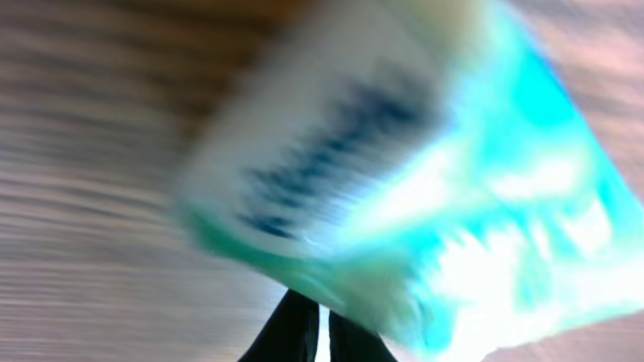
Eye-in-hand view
Prompt: Report the depth value at point x=253, y=332.
(A) 11.4 centimetres
(B) 3.8 centimetres
(C) 7.9 centimetres
(D) 5.4 centimetres
Response: (A)

Prompt: depth of point x=285, y=14
(A) 5.8 centimetres
(B) 2.8 centimetres
Response: (A)

Prompt: whats closer to the camera point x=213, y=166 or point x=199, y=352
(A) point x=199, y=352
(B) point x=213, y=166
Response: (B)

Prompt: Estimate the real-world distance between point x=285, y=14 and point x=177, y=167.
(A) 7.4 centimetres
(B) 2.1 centimetres
(C) 3.9 centimetres
Response: (C)

Prompt: Estimate the true distance between point x=310, y=190 and point x=199, y=352.
(A) 15.6 centimetres
(B) 8.2 centimetres
Response: (B)

Prompt: depth of point x=177, y=167
(A) 12.1 centimetres
(B) 19.4 centimetres
(C) 7.5 centimetres
(D) 4.7 centimetres
Response: (C)

Prompt: Give me the range from the camera to point x=310, y=190.
(A) 7.8 centimetres
(B) 11.0 centimetres
Response: (A)

